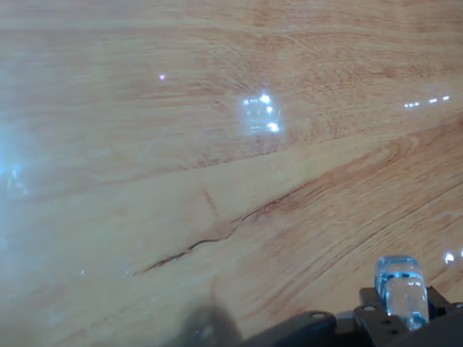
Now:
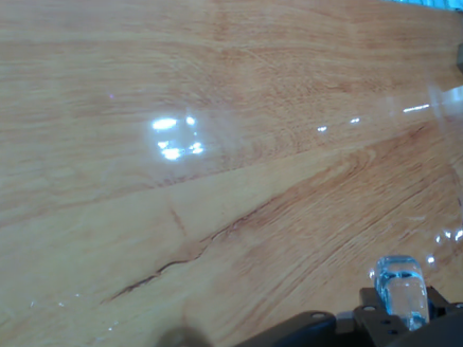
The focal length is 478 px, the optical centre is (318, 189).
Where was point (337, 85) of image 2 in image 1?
[381, 70]
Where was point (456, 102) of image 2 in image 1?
out of view
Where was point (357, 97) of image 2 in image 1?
[402, 83]
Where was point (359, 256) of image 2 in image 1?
[395, 244]
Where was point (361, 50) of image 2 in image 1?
[410, 34]
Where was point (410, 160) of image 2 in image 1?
[457, 148]
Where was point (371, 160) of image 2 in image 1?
[413, 147]
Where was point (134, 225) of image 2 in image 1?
[167, 204]
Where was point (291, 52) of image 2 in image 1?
[334, 37]
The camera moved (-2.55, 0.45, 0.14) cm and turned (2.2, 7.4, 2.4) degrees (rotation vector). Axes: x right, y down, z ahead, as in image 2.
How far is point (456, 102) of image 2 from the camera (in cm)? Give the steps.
In image 1: out of view, so can't triangulate
Depth by eye: about 75.4 cm
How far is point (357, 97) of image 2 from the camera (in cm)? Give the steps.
In image 1: (402, 83)
Lens distortion: small
Without the rotation = (402, 83) rotated by (-2.2, -7.4, -2.4) degrees = (335, 101)
Disparity in x = 335 - 357 = -22 px
Pixels from centre = 335 - 318 = 17 px
Depth = (focal length * move right - pixels from centre * move ahead) / disparity = (478 * (-2.55) - 17 * 0.14) / (-22) = (-1218.9 - 2.38) / (-22) = -1221.28 / (-22) = 55.5 cm
